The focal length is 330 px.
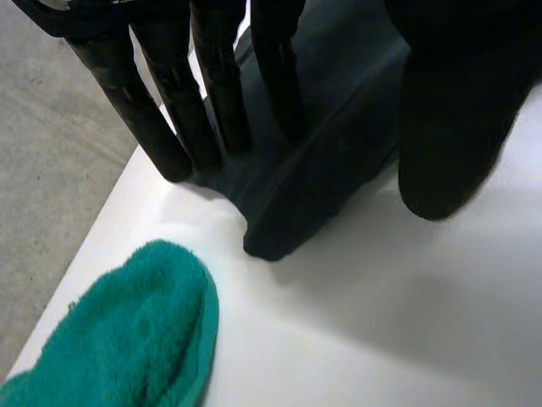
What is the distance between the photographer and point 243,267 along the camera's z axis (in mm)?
186

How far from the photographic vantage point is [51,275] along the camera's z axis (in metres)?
0.448

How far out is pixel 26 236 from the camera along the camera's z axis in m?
0.429

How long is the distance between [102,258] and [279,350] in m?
0.308

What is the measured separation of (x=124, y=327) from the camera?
20.5cm

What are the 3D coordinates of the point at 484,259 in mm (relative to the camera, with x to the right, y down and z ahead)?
(77, 19, 119)

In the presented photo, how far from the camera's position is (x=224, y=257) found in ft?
0.657

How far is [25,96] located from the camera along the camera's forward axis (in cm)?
42.8

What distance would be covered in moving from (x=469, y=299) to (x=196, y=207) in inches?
7.80

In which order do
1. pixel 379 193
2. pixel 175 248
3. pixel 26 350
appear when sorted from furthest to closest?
pixel 26 350, pixel 175 248, pixel 379 193

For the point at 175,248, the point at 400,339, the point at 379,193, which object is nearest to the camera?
the point at 400,339

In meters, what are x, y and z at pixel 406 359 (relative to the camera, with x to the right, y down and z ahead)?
(0.048, 0.054, 0.116)

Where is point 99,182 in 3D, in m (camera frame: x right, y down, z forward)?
(-0.255, -0.035, 0.490)

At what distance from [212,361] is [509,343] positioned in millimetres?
124

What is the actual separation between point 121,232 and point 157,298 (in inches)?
8.32

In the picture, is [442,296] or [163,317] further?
[163,317]

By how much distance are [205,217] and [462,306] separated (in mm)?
174

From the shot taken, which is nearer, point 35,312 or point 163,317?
point 163,317

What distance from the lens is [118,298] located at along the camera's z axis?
0.758 feet

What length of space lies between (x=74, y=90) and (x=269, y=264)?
44.7cm

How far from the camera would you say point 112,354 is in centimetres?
19.2

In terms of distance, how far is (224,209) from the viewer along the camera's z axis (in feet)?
0.758

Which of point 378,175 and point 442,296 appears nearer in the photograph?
point 442,296
